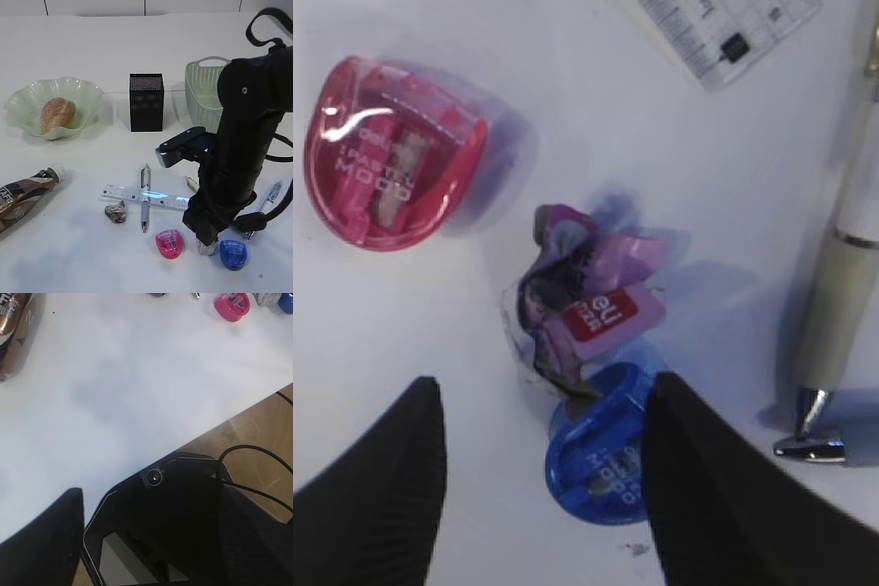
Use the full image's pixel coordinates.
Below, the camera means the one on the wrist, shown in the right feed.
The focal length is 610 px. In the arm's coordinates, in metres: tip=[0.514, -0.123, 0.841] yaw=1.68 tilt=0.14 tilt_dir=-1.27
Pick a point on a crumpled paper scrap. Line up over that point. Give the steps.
Crumpled paper scrap: at (574, 307)
Going straight down, the gripper lands at: (544, 361)
Offset right in the image ≈ 0.006 m
Offset up in the image ≈ 0.008 m
Image right, in the arm's axes = (cos(yaw), sin(yaw)) = (cos(1.68), sin(1.68)) = (-0.109, 0.994)
Image up, in the arm's axes = (-sin(yaw), cos(yaw)) = (-0.994, -0.109)
Move = offset right * image right + offset up * image up = 0.006 * (-0.109, 0.994) + 0.008 * (-0.994, -0.109) = (-0.009, 0.005) m
Target = tip + move = (0.514, -0.123) + (-0.009, 0.005) = (0.505, -0.118) m
Distance to move = sqrt((-0.009)^2 + 0.005^2) = 0.010 m
Lined up already (within 0.02 m)? 0.010 < 0.02, so yes
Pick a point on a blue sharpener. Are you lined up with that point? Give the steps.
Blue sharpener: at (603, 448)
Going straight down, the gripper lands at: (544, 361)
Offset right in the image ≈ 0.014 m
Offset up in the image ≈ -0.035 m
Image right, in the arm's axes = (cos(yaw), sin(yaw)) = (cos(1.68), sin(1.68)) = (-0.109, 0.994)
Image up, in the arm's axes = (-sin(yaw), cos(yaw)) = (-0.994, -0.109)
Move = offset right * image right + offset up * image up = 0.014 * (-0.109, 0.994) + (-0.035) * (-0.994, -0.109) = (0.033, 0.018) m
Target = tip + move = (0.514, -0.123) + (0.033, 0.018) = (0.547, -0.105) m
Distance to move = sqrt(0.033^2 + 0.018^2) = 0.038 m
Lined up (within 0.02 m)? 0.038 >= 0.02, so no
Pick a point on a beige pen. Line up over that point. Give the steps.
Beige pen: at (875, 211)
Going straight down, the gripper lands at: (544, 361)
Offset right in the image ≈ 0.071 m
Offset up in the image ≈ 0.026 m
Image right, in the arm's axes = (cos(yaw), sin(yaw)) = (cos(1.68), sin(1.68)) = (-0.109, 0.994)
Image up, in the arm's axes = (-sin(yaw), cos(yaw)) = (-0.994, -0.109)
Move = offset right * image right + offset up * image up = 0.071 * (-0.109, 0.994) + 0.026 * (-0.994, -0.109) = (-0.034, 0.068) m
Target = tip + move = (0.514, -0.123) + (-0.034, 0.068) = (0.480, -0.055) m
Distance to move = sqrt((-0.034)^2 + 0.068^2) = 0.076 m
Lined up already (within 0.02 m)? 0.076 >= 0.02, so no
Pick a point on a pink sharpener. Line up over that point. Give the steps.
Pink sharpener: at (392, 156)
Going straight down, the gripper lands at: (544, 361)
Offset right in the image ≈ -0.036 m
Offset up in the image ≈ 0.037 m
Image right, in the arm's axes = (cos(yaw), sin(yaw)) = (cos(1.68), sin(1.68)) = (-0.109, 0.994)
Image up, in the arm's axes = (-sin(yaw), cos(yaw)) = (-0.994, -0.109)
Move = offset right * image right + offset up * image up = -0.036 * (-0.109, 0.994) + 0.037 * (-0.994, -0.109) = (-0.033, -0.040) m
Target = tip + move = (0.514, -0.123) + (-0.033, -0.040) = (0.481, -0.163) m
Distance to move = sqrt((-0.033)^2 + (-0.040)^2) = 0.052 m
Lined up already (within 0.02 m)? 0.052 >= 0.02, so no
